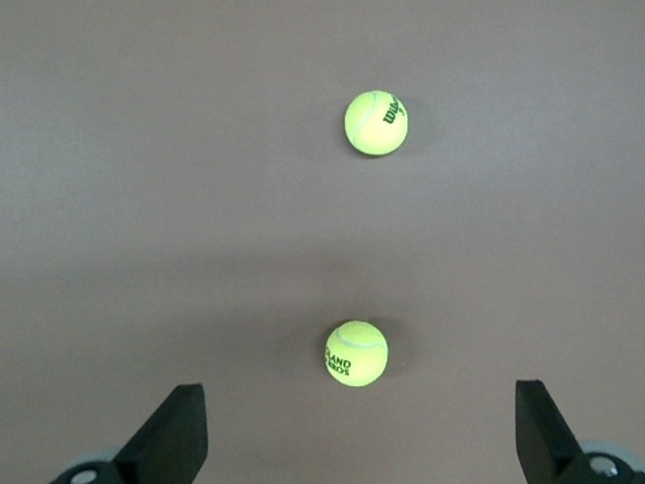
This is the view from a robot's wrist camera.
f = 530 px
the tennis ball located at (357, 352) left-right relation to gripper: Left
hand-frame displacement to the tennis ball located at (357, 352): 25 mm to the left, 142 mm down, 365 mm forward
